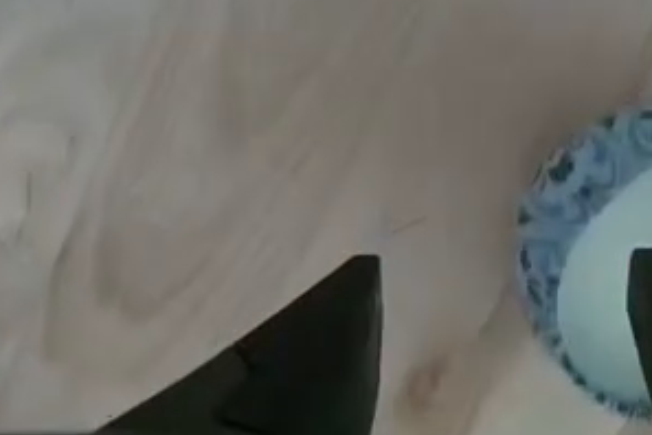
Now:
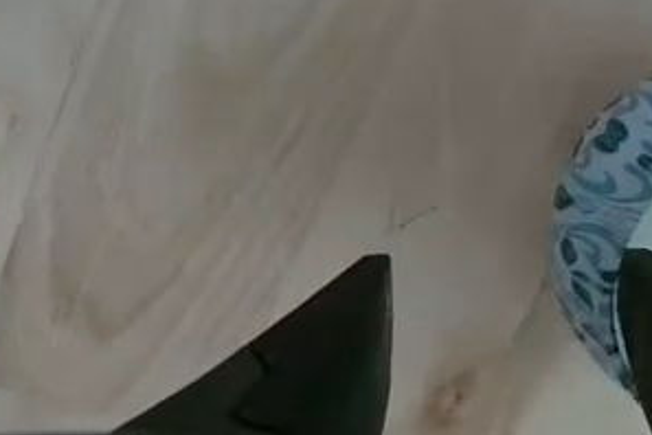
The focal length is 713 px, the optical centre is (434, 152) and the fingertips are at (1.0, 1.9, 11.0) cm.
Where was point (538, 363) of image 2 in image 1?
[501, 353]
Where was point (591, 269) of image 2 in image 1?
[542, 275]
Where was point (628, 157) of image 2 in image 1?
[573, 186]
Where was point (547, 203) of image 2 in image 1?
[511, 219]
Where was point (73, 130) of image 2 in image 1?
[122, 147]
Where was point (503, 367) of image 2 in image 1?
[472, 356]
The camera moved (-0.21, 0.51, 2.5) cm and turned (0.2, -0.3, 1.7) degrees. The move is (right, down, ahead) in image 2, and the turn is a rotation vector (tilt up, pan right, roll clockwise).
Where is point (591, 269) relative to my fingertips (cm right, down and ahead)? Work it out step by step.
Same point in image 1: (542, 275)
Lens distortion: small
Corrected for the turn = (542, 275) rotated by (-0.2, 0.3, -1.7) degrees = (550, 274)
Parallax in x = 550 - 591 = -41 px
Pixels from centre = 550 - 434 = 116 px
Depth = (focal length * move right - pixels from centre * move ahead) / parallax = (713 * (-0.21) - 116 * 2.5) / (-41) = (-149.73 - 290) / (-41) = -439.73 / (-41) = 10.7 cm
Right of the camera = (x - centre x) * depth / focal length = (591 - 434) * 10.7 / 713 = 2.4 cm
Down from the camera = (y - centre y) * depth / focal length = (269 - 152) * 10.7 / 713 = 1.8 cm
From the fingertips = (right, down, depth) - fingertips = (2.4, 1.8, 10.7) - (1.0, 1.9, 11.0) = (1.4, -0.1, -0.3) cm
If I closed now, would that point be between the fingertips? yes
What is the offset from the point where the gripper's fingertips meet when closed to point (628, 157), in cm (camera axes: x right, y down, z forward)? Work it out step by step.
Same point in image 1: (573, 186)
Lens distortion: small
Corrected for the turn = (573, 186) rotated by (-0.2, 0.3, -1.7) degrees = (578, 184)
Parallax in x = 578 - 628 = -50 px
Pixels from centre = 578 - 434 = 144 px
Depth = (focal length * move right - pixels from centre * move ahead) / parallax = (713 * (-0.21) - 144 * 2.5) / (-50) = (-149.73 - 360) / (-50) = -509.73 / (-50) = 10.2 cm
Right of the camera = (x - centre x) * depth / focal length = (628 - 434) * 10.2 / 713 = 2.8 cm
Down from the camera = (y - centre y) * depth / focal length = (157 - 152) * 10.2 / 713 = 0.1 cm
From the fingertips = (right, down, depth) - fingertips = (2.8, 0.1, 10.2) - (1.0, 1.9, 11.0) = (1.8, -1.8, -0.8) cm
If I closed now, would that point be between the fingertips? no
